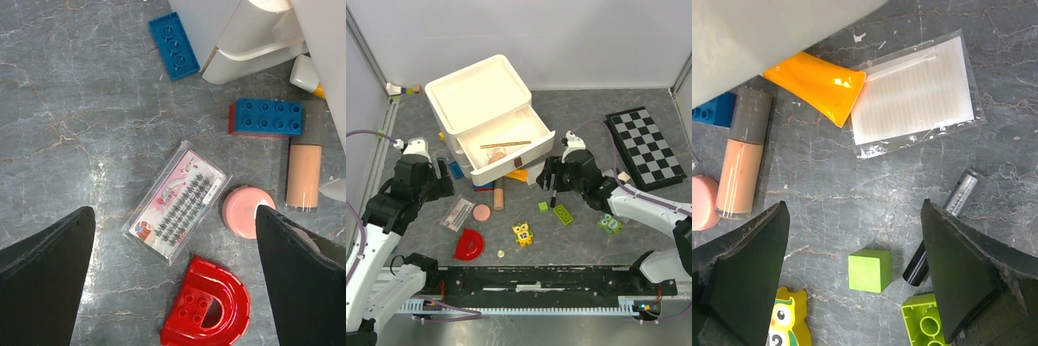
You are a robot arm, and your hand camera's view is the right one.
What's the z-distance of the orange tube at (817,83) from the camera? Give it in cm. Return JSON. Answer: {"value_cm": 25.0}
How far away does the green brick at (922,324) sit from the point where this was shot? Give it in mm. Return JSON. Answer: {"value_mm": 207}
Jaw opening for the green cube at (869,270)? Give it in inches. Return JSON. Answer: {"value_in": 1.3}
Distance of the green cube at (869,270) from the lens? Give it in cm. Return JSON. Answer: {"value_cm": 22.0}
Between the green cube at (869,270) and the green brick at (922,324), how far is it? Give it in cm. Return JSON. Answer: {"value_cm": 4.9}
